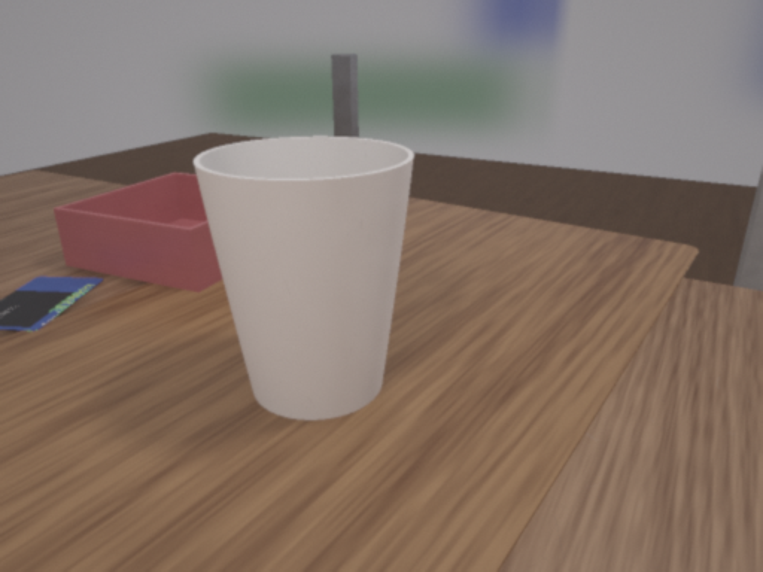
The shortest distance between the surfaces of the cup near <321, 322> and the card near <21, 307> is 6.2 inches.
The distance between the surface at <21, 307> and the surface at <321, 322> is 10.4 inches.
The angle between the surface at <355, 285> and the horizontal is 83 degrees.
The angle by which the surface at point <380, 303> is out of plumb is 8 degrees.
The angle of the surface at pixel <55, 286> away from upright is 90 degrees.
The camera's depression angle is 23 degrees.
